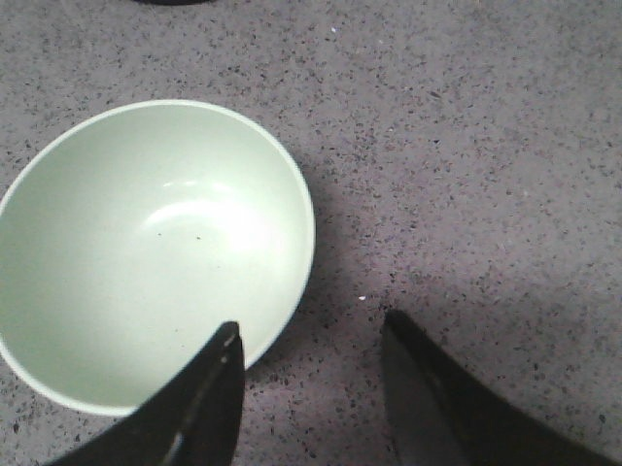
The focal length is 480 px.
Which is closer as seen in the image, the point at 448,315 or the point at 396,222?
the point at 448,315

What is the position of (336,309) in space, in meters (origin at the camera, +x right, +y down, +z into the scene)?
(0.014, 0.043, 0.236)

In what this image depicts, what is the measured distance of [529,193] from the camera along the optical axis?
0.842ft

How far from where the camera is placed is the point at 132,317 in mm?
237

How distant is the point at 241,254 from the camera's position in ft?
0.82

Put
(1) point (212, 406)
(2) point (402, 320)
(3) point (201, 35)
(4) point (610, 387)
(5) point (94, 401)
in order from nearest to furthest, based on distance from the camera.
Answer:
(1) point (212, 406), (2) point (402, 320), (5) point (94, 401), (4) point (610, 387), (3) point (201, 35)

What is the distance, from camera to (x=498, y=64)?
0.29 m

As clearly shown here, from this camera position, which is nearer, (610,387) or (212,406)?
(212,406)

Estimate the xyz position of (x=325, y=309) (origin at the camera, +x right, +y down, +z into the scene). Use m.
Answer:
(0.009, 0.043, 0.237)

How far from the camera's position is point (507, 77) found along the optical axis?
0.29 metres

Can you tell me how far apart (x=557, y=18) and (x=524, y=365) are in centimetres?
22.1

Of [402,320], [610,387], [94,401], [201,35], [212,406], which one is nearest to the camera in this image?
[212,406]

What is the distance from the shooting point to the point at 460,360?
0.732 ft

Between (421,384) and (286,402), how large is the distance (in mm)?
150

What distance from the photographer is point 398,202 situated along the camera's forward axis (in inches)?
10.15

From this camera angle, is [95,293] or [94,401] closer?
[94,401]

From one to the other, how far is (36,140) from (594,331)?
0.32 metres

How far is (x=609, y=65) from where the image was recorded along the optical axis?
0.29 m

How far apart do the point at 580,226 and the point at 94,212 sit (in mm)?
247

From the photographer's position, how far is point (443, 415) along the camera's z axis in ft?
0.24

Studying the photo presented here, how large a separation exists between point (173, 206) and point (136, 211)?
0.062ft

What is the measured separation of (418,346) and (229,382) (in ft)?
0.12

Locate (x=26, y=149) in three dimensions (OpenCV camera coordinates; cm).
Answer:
(-16.5, -4.3, 28.3)
